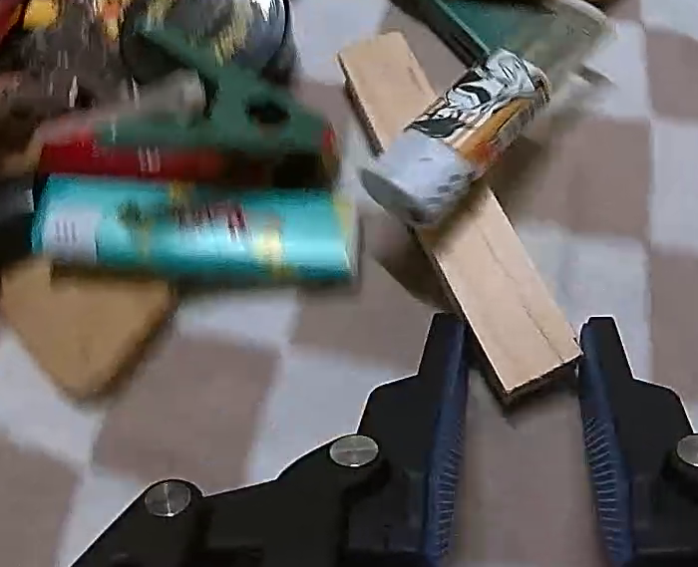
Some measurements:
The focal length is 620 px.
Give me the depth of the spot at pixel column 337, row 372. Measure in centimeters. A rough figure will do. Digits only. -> 13
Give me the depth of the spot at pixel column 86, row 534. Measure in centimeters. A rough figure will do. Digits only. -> 12
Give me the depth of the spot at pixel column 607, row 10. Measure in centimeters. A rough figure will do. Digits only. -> 16
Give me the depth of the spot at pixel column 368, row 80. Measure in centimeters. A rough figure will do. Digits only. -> 15
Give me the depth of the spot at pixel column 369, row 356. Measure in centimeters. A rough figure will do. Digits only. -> 13
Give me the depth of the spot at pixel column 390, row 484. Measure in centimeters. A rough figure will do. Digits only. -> 8
